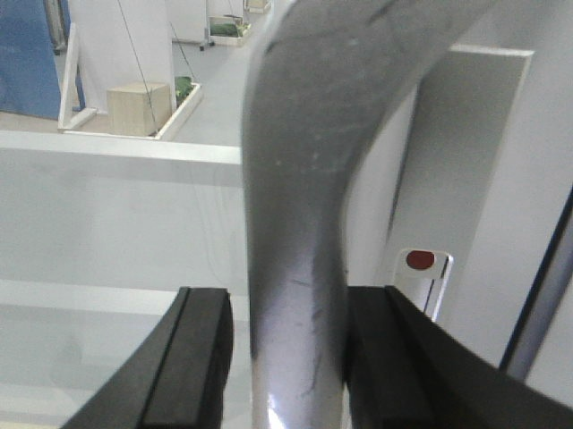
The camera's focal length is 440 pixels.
the handle located at (x=295, y=222) z distance from camera (m) = 0.075
nearer to lens (the point at (x=515, y=34) / the point at (x=365, y=138)) = point at (x=365, y=138)
the point at (x=354, y=214) or the point at (x=261, y=241) nearer camera = point at (x=261, y=241)
